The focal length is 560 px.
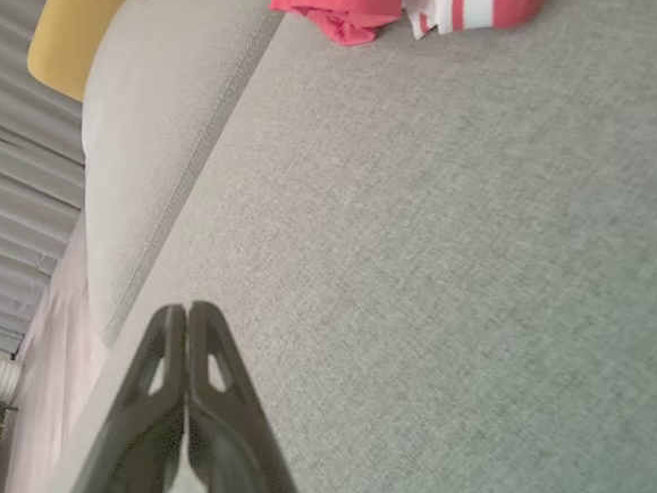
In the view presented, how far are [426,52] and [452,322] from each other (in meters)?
0.117

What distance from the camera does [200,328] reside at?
9.1cm

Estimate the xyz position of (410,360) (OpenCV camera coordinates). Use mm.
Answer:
(25, 36, 186)

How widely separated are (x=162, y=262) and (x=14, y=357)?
4.242m

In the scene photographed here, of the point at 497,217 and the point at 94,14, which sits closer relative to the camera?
the point at 497,217

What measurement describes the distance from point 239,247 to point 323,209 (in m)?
0.069

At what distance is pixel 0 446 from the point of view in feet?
9.524

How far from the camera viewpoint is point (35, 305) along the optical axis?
12.628 ft

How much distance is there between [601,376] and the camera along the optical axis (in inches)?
5.79

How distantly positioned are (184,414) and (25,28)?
3871 mm

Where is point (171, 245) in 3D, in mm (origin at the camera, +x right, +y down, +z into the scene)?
(-118, -1, 414)

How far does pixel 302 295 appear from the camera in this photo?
23.7 centimetres

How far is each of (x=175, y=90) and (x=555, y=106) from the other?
60.8 centimetres

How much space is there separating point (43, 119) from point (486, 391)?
3873mm

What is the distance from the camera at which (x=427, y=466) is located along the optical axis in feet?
0.551

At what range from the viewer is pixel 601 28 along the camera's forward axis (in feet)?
0.601

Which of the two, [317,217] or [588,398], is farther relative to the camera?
[317,217]

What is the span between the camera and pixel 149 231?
2.151 ft

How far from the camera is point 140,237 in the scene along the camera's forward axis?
664 millimetres

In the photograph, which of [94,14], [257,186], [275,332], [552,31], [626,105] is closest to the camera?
[626,105]

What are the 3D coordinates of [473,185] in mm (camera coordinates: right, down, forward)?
(44, -19, 195)

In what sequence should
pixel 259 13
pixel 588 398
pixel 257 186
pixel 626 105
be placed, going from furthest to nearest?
pixel 259 13 > pixel 257 186 > pixel 626 105 > pixel 588 398
